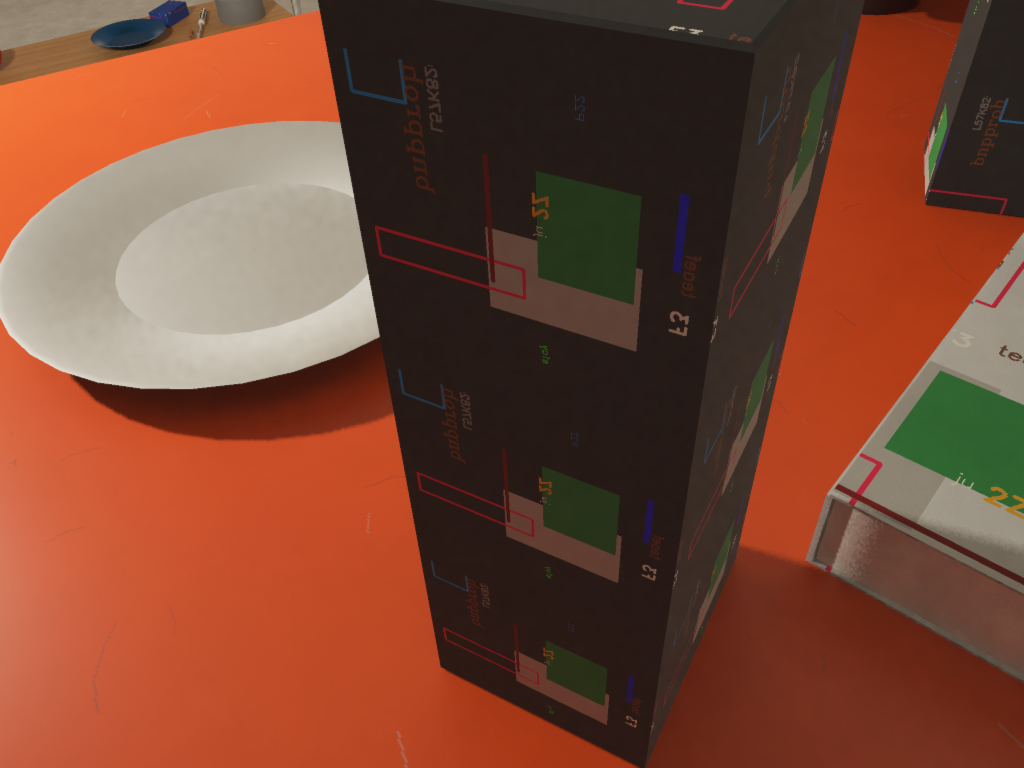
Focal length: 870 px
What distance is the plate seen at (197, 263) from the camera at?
0.419 m

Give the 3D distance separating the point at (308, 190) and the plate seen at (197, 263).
0.077 m

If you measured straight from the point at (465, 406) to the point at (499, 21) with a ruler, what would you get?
0.079 m

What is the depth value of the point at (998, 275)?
0.339 m

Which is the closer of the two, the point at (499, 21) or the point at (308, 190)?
the point at (499, 21)

